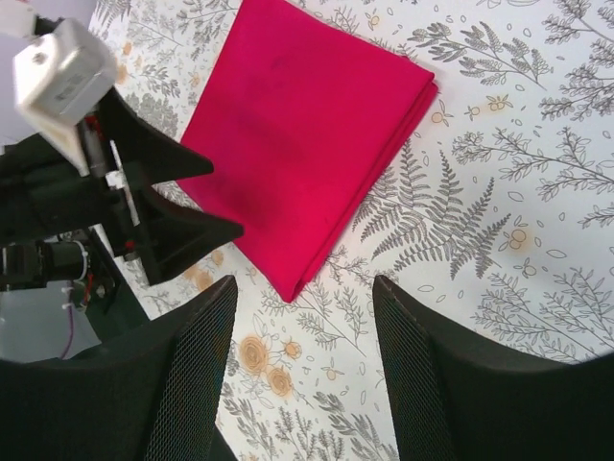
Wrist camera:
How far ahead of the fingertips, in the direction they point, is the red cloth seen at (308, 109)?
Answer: 22.3 centimetres more.
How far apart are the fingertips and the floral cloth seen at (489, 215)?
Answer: Looks like 17.8 centimetres.
